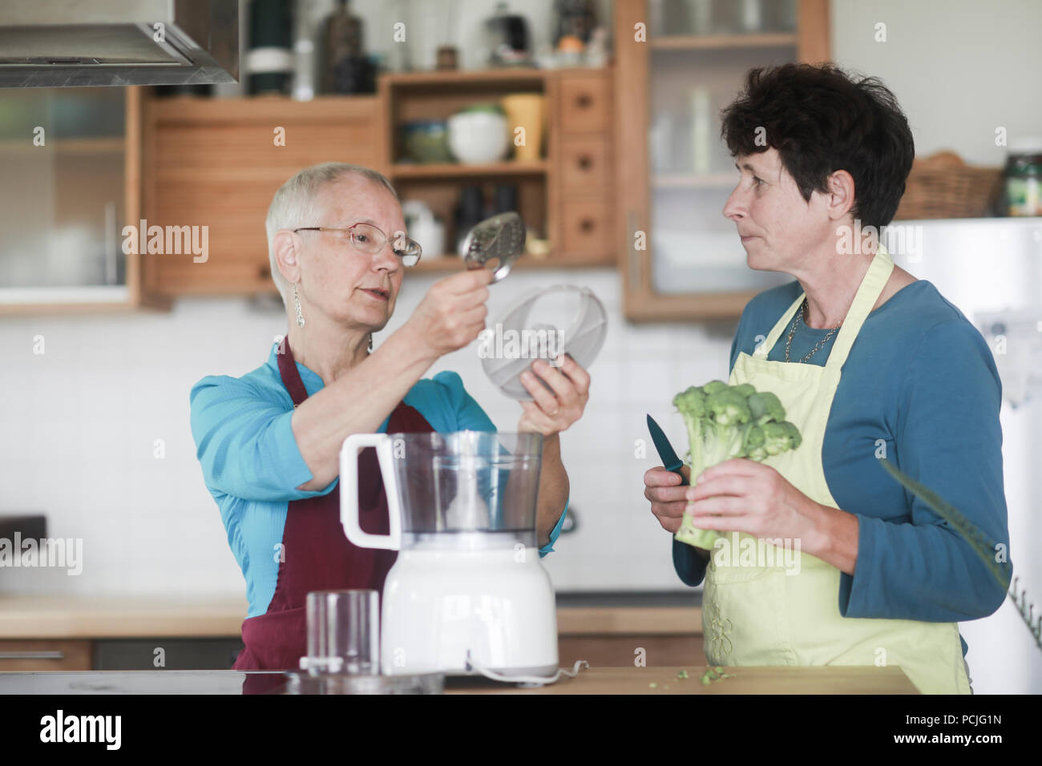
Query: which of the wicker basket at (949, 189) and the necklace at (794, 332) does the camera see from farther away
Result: the wicker basket
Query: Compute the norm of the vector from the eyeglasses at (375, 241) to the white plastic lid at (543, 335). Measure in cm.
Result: 36.6 centimetres
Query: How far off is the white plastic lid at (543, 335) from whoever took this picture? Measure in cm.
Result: 224.8 centimetres
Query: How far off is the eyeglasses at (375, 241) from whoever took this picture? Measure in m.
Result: 2.476 metres
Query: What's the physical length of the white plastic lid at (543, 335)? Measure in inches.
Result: 7.1 inches
